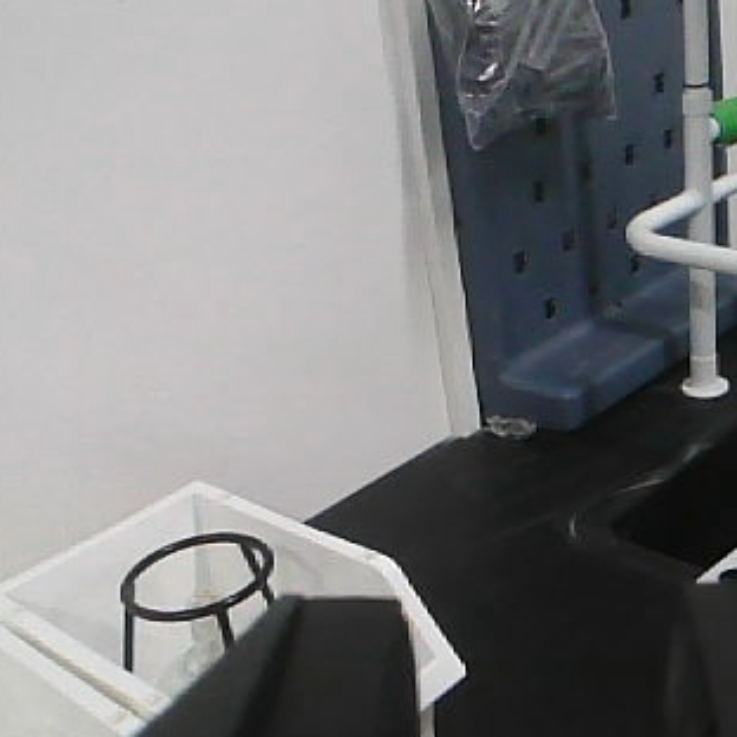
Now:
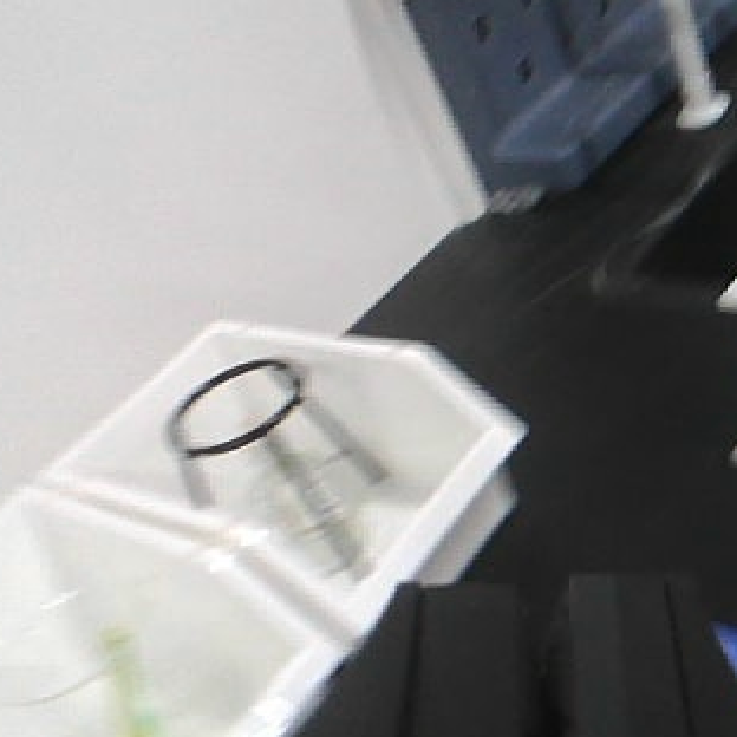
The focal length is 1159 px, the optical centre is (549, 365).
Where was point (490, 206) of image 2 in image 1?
[485, 427]
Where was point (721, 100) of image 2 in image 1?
[722, 381]
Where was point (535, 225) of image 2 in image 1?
[522, 457]
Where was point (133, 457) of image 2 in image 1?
[78, 600]
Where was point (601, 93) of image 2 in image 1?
[614, 346]
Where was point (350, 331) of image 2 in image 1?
[320, 516]
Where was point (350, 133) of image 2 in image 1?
[372, 329]
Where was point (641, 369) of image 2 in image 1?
[596, 629]
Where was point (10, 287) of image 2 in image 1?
[9, 402]
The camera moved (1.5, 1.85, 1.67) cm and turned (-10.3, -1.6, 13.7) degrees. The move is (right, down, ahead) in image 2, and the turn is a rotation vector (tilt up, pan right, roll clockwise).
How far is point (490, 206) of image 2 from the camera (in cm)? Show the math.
Same point in image 1: (485, 427)
Lens distortion: small
Without the rotation = (485, 427) rotated by (10.3, 1.6, -13.7) degrees = (509, 229)
Disparity in y = 229 − 206 = 23 px
Pixels from centre = 229 − 365 = -136 px
Depth = (focal length × move down − pixels from centre × move ahead) ÷ disparity = (1159 × 1.85 − (-136) × 1.67) ÷ 23 = (2144.15 − (-227.12)) ÷ 23 = 2371.27 ÷ 23 = 103.1 cm
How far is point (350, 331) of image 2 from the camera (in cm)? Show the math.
Same point in image 1: (320, 516)
Lens distortion: small
Without the rotation = (320, 516) rotated by (10.3, 1.6, -13.7) degrees = (372, 354)
Disparity in y = 354 − 331 = 23 px
Pixels from centre = 354 − 365 = -11 px
Depth = (focal length × move down − pixels from centre × move ahead) ÷ disparity = (1159 × 1.85 − (-11) × 1.67) ÷ 23 = (2144.15 − (-18.37)) ÷ 23 = 2162.52 ÷ 23 = 94.0 cm
